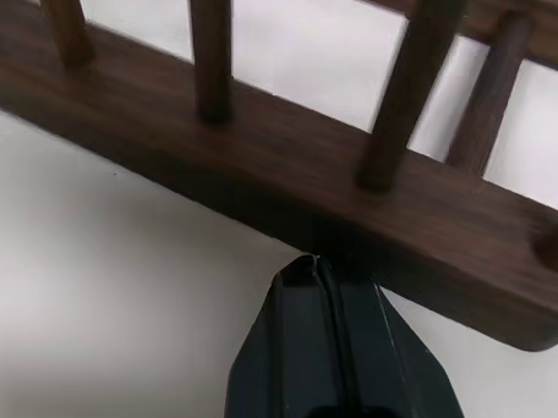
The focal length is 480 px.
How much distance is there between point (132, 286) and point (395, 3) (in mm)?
126

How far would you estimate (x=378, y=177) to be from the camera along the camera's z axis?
3.43 inches

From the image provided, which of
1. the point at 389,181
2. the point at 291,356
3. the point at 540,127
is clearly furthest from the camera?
the point at 540,127

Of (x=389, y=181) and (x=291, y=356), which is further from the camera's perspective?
(x=389, y=181)

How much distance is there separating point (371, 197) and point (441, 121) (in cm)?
6.1

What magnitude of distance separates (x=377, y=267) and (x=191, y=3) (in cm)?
5.8

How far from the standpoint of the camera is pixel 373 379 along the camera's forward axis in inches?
2.48

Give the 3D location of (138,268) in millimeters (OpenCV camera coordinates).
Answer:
(-30, 13, 104)

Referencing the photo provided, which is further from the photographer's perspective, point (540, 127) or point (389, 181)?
point (540, 127)

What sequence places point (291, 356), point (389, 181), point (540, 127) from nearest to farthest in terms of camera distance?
point (291, 356) → point (389, 181) → point (540, 127)

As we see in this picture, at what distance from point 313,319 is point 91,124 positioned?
70 millimetres

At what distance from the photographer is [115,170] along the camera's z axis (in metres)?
0.117

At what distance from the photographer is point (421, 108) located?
0.248 feet

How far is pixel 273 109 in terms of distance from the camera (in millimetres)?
98

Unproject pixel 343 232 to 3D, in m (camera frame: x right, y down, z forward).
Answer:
(0.012, 0.004, 0.090)

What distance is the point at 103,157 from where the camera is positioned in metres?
0.118

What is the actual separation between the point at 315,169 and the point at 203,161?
0.075ft

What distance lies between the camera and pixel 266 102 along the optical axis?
3.87 inches

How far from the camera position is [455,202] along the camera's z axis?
0.299 feet

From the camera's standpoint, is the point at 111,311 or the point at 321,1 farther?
the point at 321,1

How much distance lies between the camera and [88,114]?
10.5 cm

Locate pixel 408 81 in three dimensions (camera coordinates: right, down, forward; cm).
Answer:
(1.9, -1.9, 7.1)

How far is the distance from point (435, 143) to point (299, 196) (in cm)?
6.0
